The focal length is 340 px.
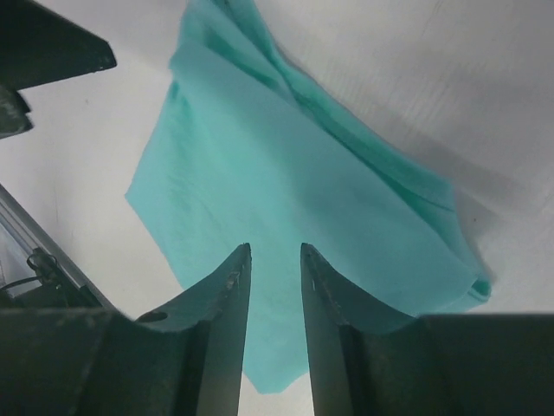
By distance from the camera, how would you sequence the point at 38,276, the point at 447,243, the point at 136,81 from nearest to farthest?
the point at 447,243 < the point at 136,81 < the point at 38,276

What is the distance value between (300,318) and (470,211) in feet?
0.373

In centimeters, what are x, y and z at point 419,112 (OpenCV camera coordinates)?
(7.2, -5.1, 17.1)

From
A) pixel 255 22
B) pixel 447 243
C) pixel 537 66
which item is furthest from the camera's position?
pixel 255 22

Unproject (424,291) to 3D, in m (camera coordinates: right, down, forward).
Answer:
(0.066, 0.035, 0.151)

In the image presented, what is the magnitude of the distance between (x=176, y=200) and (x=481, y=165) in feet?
0.635

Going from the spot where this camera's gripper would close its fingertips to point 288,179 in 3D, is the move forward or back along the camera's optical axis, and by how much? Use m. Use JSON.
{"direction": "forward", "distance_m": 0.033}

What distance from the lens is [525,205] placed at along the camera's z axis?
0.157 meters

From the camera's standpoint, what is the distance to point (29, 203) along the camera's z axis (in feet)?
1.787

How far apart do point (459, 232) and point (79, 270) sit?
0.532 metres

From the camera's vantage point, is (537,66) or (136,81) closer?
(537,66)

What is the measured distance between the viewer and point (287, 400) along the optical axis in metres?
0.308

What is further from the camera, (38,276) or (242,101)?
(38,276)

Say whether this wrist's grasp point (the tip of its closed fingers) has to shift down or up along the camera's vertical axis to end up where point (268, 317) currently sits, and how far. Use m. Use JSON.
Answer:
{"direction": "down", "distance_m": 0.052}

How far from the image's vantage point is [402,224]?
158 millimetres

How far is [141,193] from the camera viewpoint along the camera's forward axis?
0.895 feet

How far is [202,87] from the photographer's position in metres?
0.187

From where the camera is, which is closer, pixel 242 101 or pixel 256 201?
pixel 242 101

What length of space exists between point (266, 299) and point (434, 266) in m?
0.111

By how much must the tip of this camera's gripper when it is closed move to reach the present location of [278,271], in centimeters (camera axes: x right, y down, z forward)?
(0.2, 2.0, 6.4)

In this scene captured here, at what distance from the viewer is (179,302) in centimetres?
8.5

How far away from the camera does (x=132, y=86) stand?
0.299 m

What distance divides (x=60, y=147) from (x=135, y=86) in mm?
194

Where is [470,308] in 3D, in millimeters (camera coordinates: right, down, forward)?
(100, 50, 174)

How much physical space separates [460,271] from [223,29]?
182 mm

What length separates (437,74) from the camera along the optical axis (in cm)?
16.1

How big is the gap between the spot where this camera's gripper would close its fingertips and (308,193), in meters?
0.043
